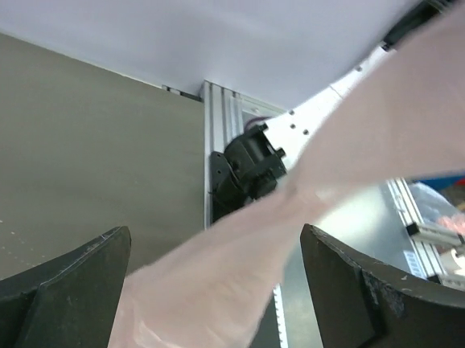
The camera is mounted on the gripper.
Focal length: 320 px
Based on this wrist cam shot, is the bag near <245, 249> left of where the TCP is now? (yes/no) No.
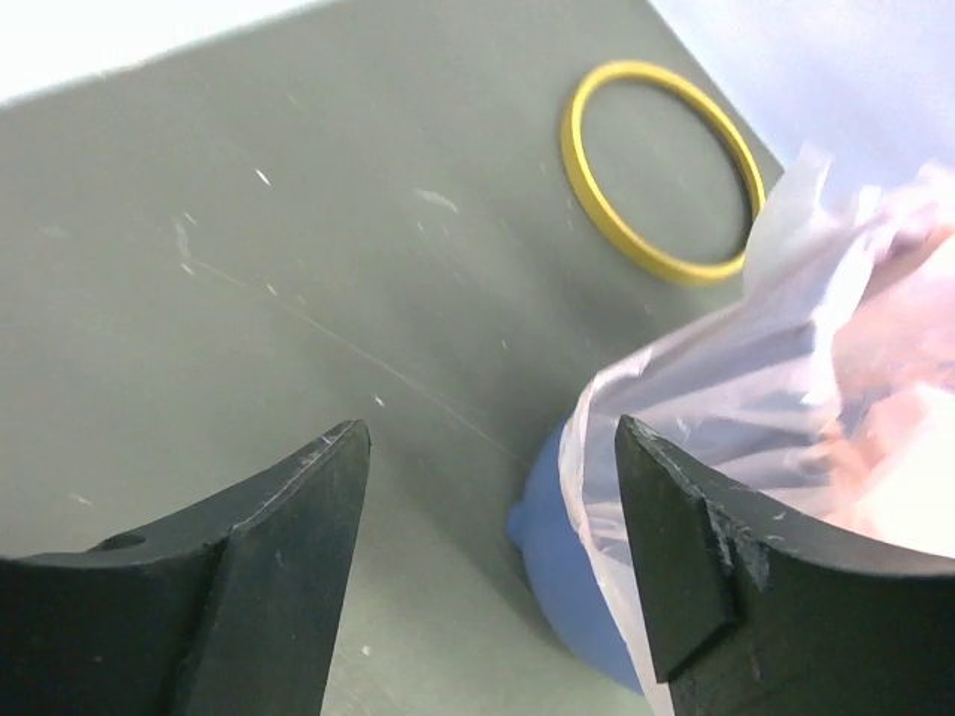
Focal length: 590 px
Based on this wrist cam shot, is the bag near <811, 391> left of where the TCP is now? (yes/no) No.
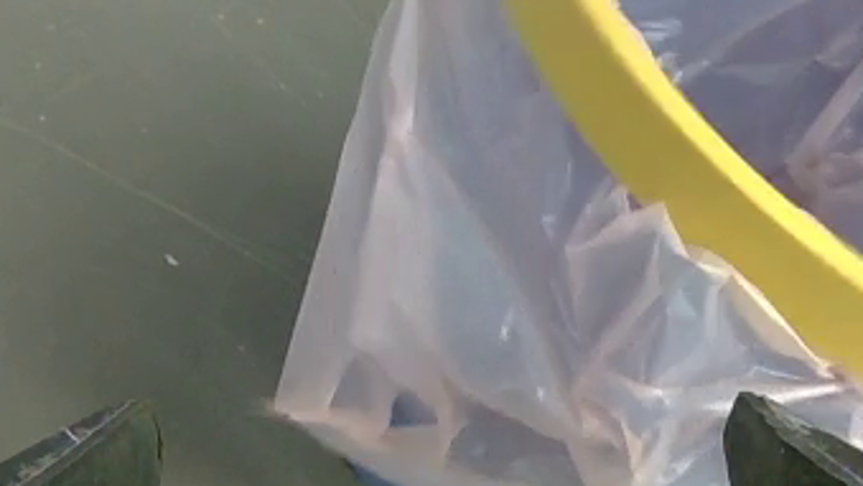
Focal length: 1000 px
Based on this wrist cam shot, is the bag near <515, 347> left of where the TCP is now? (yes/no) No.
